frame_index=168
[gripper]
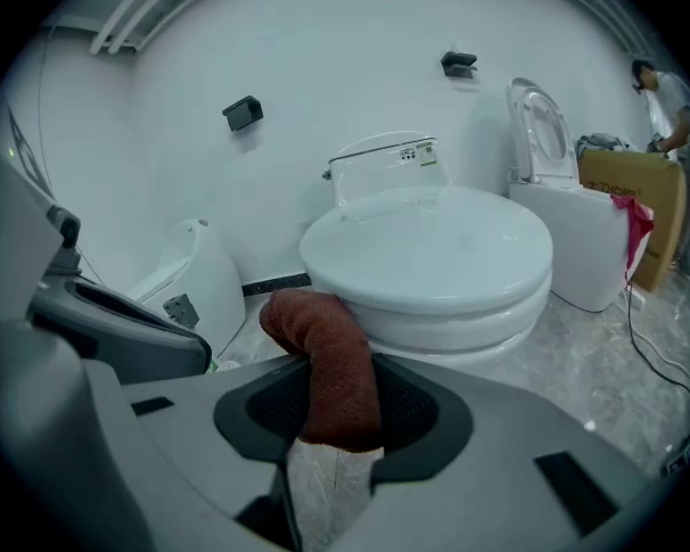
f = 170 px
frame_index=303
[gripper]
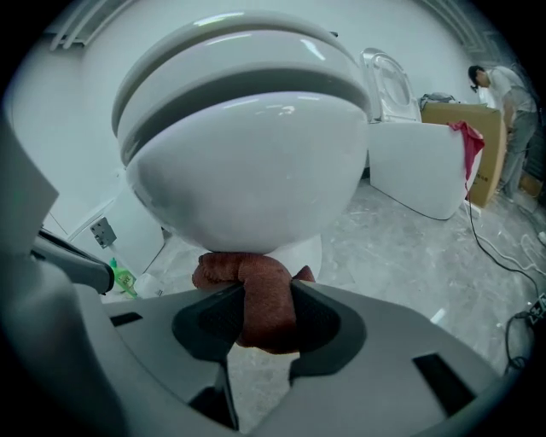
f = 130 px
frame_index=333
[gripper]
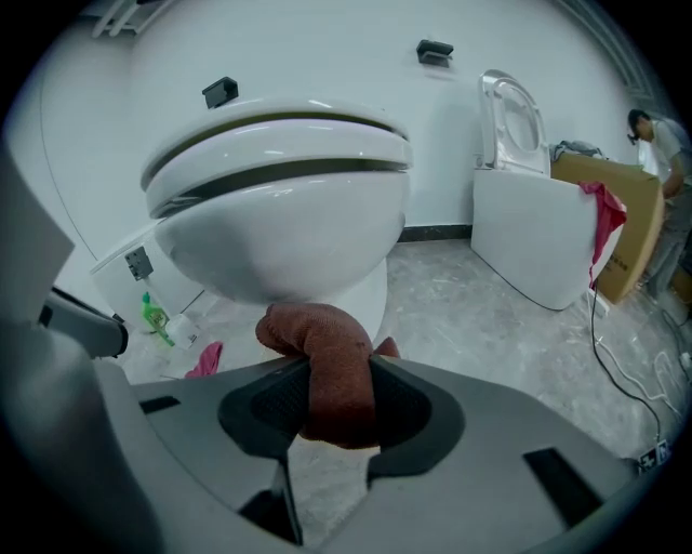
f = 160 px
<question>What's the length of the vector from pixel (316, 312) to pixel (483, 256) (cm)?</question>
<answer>92.0</answer>
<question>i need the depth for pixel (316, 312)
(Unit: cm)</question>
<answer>10.0</answer>
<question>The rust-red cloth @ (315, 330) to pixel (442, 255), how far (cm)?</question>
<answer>84.8</answer>
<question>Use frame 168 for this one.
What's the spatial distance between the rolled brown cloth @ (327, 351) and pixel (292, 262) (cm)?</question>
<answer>99.3</answer>
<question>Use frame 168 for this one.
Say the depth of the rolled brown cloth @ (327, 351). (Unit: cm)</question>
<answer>9.3</answer>
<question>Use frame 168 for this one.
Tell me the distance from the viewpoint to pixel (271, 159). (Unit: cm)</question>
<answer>74.6</answer>
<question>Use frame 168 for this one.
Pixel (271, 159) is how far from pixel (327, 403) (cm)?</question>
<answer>101.6</answer>
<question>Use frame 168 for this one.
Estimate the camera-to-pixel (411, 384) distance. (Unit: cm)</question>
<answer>6.6</answer>
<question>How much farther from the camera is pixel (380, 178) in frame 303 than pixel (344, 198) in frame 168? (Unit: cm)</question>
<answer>14.5</answer>
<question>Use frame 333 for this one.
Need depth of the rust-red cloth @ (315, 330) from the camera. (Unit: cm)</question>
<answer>9.4</answer>
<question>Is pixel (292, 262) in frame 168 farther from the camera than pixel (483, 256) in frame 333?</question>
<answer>yes</answer>
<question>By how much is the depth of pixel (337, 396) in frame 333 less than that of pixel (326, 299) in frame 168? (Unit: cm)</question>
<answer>4.2</answer>
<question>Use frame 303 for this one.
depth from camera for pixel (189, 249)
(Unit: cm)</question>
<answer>64.4</answer>
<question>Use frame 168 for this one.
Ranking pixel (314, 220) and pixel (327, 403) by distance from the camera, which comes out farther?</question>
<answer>pixel (314, 220)</answer>
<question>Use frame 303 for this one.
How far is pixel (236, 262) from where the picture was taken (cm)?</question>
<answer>9.5</answer>
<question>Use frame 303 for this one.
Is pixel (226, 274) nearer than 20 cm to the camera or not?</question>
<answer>yes</answer>
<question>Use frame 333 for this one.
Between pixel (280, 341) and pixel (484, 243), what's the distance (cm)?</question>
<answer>93.0</answer>
